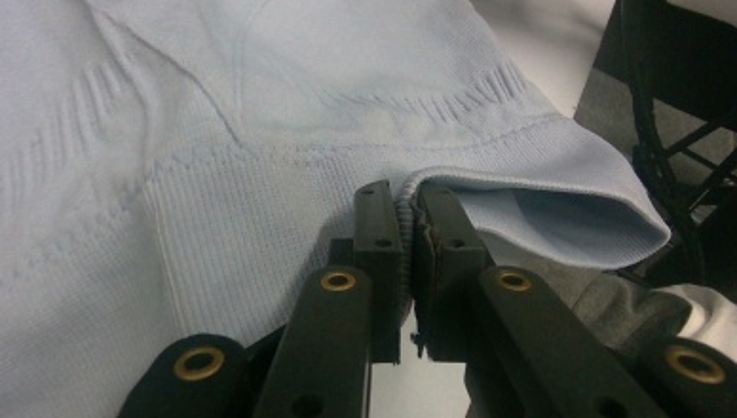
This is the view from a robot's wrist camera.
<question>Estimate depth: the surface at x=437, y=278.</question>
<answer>The surface at x=437, y=278 sits about 3.2in away.</answer>
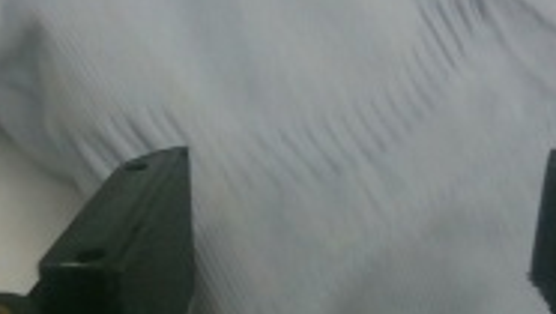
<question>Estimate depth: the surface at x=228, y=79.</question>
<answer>The surface at x=228, y=79 sits about 7.9in away.</answer>
